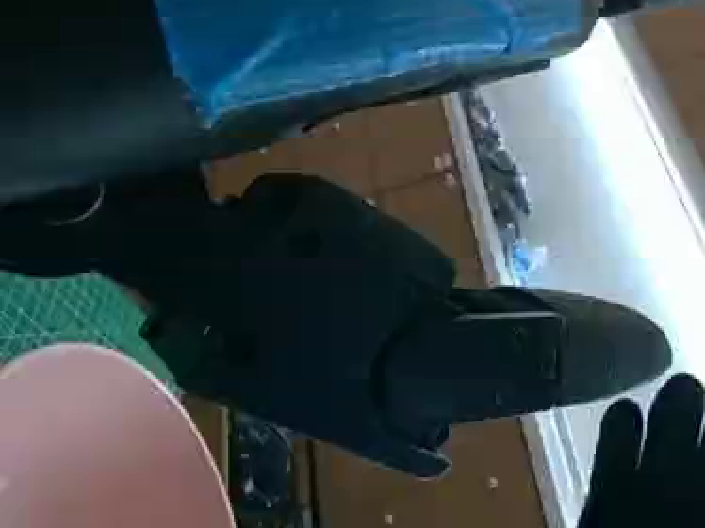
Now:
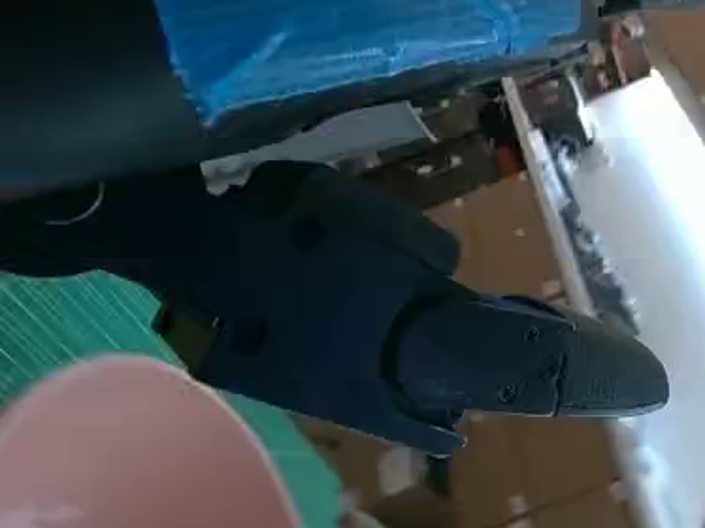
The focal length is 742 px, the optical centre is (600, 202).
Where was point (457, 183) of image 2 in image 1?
hidden
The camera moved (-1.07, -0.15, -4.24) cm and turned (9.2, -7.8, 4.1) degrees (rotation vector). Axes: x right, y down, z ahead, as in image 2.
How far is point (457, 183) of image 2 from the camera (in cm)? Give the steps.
Same point in image 1: hidden, so can't triangulate
Estimated depth: about 298.9 cm
